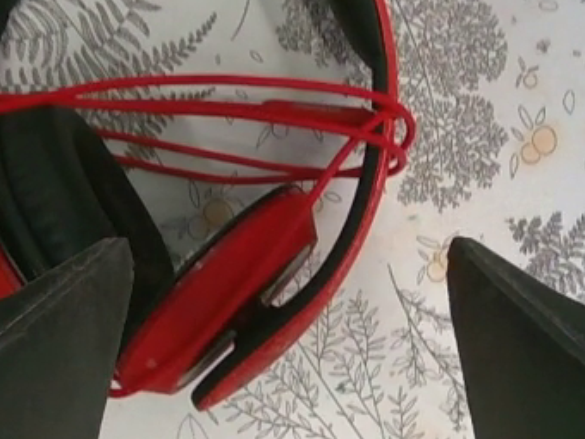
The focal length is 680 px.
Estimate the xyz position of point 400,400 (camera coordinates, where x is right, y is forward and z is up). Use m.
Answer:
(0.045, 0.287, -0.075)

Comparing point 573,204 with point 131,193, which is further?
point 573,204

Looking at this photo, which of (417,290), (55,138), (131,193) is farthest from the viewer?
(417,290)

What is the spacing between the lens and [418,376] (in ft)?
0.934

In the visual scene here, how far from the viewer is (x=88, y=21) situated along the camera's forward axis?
255 millimetres

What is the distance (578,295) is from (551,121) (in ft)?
0.238

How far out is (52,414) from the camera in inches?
4.18

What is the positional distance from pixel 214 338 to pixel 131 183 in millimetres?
87

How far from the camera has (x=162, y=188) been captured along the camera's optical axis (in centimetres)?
26.7

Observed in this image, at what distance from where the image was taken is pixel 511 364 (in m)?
0.108

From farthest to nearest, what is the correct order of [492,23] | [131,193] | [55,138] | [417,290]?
[417,290]
[492,23]
[131,193]
[55,138]

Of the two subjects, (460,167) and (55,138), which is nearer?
(55,138)

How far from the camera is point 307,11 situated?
10.04 inches

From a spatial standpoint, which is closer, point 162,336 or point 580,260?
point 162,336

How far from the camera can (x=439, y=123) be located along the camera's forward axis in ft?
0.867

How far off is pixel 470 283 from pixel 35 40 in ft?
0.655

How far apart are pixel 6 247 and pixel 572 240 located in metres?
0.211

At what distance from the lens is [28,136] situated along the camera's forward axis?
191 mm

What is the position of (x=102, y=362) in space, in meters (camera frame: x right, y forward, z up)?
(-0.036, 0.132, -0.027)

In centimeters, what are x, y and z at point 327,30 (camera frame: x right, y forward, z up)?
(1.4, 25.7, 7.3)

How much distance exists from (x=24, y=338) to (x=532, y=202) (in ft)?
0.730

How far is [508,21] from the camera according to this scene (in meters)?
0.257

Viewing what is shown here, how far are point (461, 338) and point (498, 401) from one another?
0.026 m
